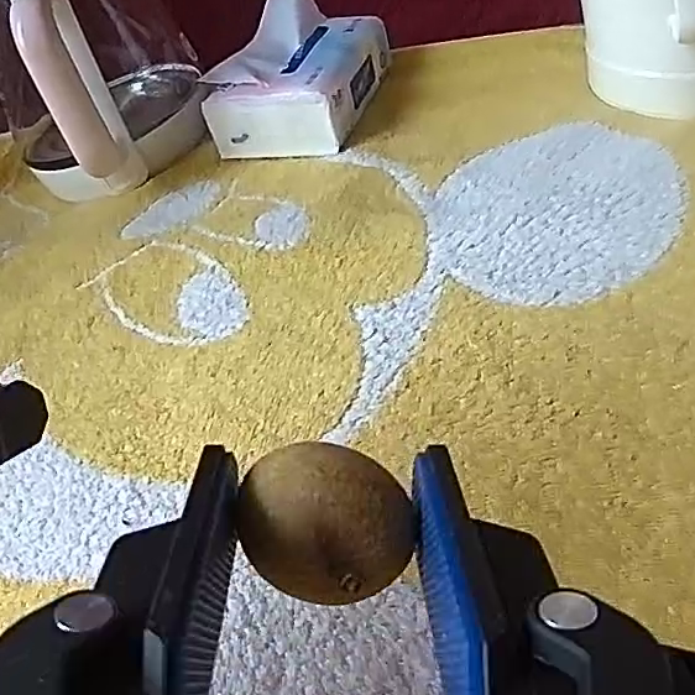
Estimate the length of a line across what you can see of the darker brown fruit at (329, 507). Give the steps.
Actual span ≈ 2.6 cm
Edge pixels: (304, 601), (347, 447)
Span in the image = √((347 - 304)² + (601 - 447)²) = 160 px
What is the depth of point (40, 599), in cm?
25.9
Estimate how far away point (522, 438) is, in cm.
26.3
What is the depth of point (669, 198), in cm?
34.2
